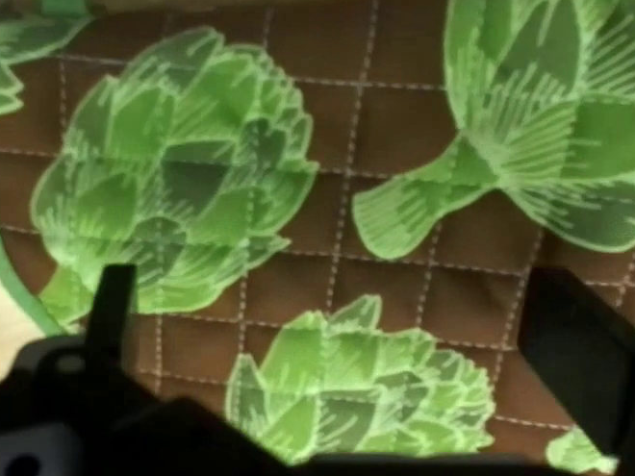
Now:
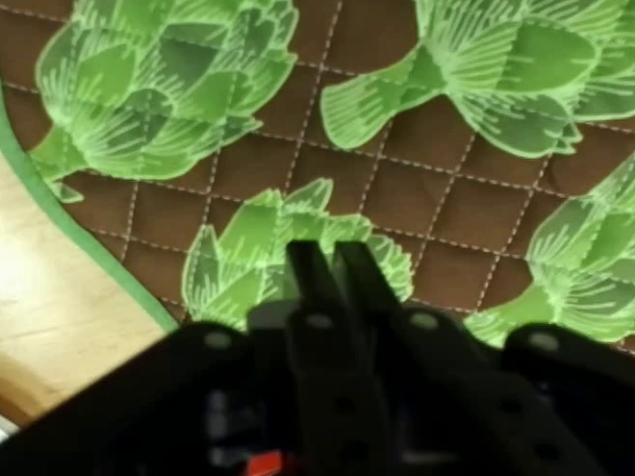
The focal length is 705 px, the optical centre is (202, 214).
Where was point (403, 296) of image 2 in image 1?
[484, 414]
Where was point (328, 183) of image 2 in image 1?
[375, 299]
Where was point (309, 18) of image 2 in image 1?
[325, 122]
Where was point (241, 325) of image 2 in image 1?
[298, 457]
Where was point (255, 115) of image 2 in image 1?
[280, 233]
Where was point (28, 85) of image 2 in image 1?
[26, 226]
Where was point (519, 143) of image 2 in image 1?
[598, 236]
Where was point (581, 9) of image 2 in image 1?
out of view
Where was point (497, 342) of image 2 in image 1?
[604, 461]
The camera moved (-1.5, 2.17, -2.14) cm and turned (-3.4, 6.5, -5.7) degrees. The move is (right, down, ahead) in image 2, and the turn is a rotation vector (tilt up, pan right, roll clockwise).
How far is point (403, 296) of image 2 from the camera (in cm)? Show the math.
Same point in image 1: (484, 414)
Lens distortion: small
With the camera's turn undone = (484, 414) rotated by (3.4, -6.5, 5.7) degrees = (374, 385)
Parallax in y = 385 - 296 = 89 px
Pixels from centre = 385 - 214 = 171 px
Depth = (focal length * move down - pixels from centre * move ahead) / parallax = (705 * 2.17 - 171 * (-2.14)) / 89 = (1529.85 - (-365.94)) / 89 = 1895.79 / 89 = 21.3 cm
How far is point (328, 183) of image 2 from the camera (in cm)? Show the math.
Same point in image 1: (375, 299)
Lens distortion: small
With the camera's turn undone = (375, 299) rotated by (3.4, -6.5, 5.7) degrees = (285, 268)
Parallax in y = 268 - 183 = 85 px
Pixels from centre = 268 - 214 = 54 px
Depth = (focal length * move down - pixels from centre * move ahead) / parallax = (705 * 2.17 - 54 * (-2.14)) / 85 = (1529.85 - (-115.56)) / 85 = 1645.41 / 85 = 19.4 cm
